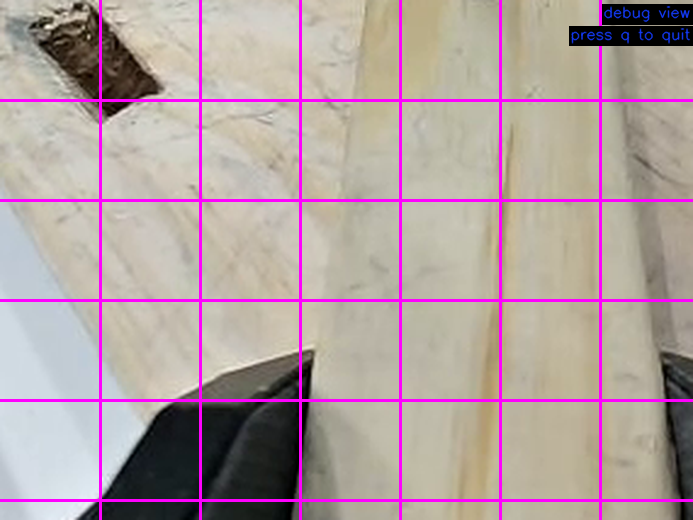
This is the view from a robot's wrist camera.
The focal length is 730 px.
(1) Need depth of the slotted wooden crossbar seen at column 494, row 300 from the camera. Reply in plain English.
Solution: The slotted wooden crossbar seen at column 494, row 300 sits 8.6 centimeters from the camera.
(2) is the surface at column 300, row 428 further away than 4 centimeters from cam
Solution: yes
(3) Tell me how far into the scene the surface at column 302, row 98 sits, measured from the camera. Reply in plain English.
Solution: The z-distance from the camera to the surface at column 302, row 98 is 14.1 centimeters.
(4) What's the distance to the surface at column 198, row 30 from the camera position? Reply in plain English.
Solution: Measured from the camera, the surface at column 198, row 30 is 15.7 centimeters away.
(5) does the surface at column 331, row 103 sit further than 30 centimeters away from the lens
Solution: no
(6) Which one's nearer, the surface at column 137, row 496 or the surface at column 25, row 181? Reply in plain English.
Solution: Of the two, the surface at column 137, row 496 and the surface at column 25, row 181, the one nearest the camera is the surface at column 137, row 496.
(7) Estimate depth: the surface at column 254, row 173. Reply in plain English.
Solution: The depth of the surface at column 254, row 173 is 13.1 centimeters.
